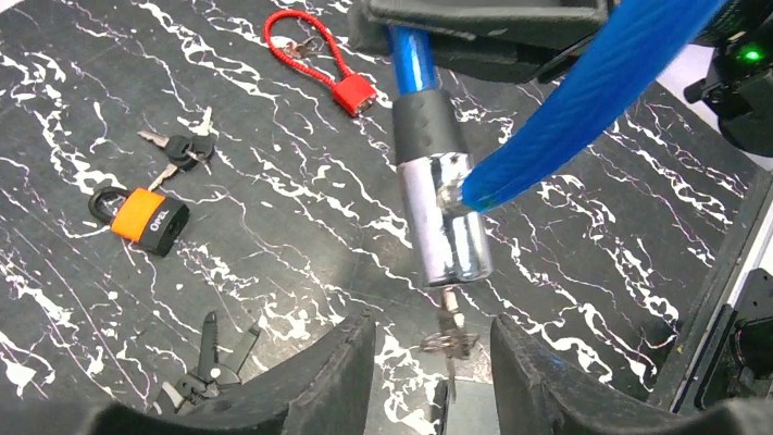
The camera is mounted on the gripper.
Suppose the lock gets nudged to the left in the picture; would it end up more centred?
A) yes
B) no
B)
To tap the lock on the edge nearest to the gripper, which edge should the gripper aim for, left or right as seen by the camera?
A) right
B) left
A)
